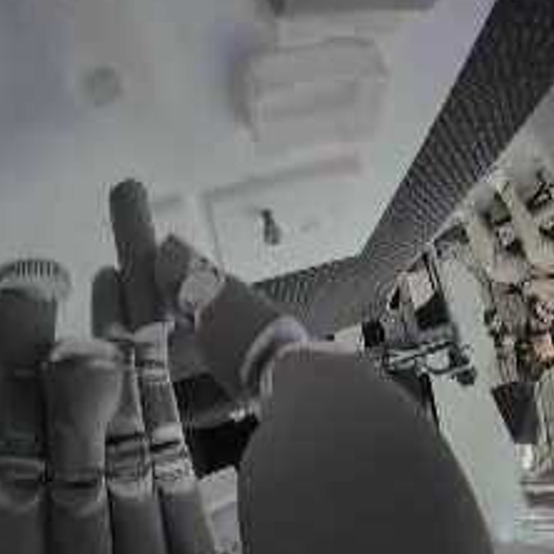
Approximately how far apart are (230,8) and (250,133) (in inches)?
2.50

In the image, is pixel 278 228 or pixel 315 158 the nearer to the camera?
pixel 315 158

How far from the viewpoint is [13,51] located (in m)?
0.095

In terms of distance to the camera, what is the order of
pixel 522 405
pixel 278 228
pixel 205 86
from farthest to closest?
pixel 522 405 → pixel 278 228 → pixel 205 86

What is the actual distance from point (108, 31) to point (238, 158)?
96mm

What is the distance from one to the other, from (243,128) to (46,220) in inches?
4.82

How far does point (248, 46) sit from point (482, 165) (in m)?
0.259

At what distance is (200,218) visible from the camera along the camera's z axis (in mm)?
231

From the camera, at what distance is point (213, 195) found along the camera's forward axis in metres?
0.216

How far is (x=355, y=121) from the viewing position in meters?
0.196

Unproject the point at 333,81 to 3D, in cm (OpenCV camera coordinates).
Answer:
(3.0, -8.1, 16.6)

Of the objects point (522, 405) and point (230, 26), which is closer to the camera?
point (230, 26)

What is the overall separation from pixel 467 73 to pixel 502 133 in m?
0.097

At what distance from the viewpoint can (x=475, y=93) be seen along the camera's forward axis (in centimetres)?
20.8

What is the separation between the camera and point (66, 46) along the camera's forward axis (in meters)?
0.105

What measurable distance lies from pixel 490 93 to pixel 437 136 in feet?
0.154

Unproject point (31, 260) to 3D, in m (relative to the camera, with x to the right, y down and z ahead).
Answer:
(-0.160, -0.017, 0.186)

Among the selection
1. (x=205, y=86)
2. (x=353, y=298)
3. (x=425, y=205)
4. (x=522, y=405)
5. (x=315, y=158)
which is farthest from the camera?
(x=522, y=405)

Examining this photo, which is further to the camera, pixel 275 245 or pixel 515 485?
pixel 515 485

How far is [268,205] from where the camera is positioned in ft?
0.812

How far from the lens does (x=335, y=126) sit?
195 millimetres

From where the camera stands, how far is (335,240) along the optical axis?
0.339m

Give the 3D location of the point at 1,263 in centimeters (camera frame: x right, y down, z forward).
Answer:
(-18.0, -1.8, 17.7)
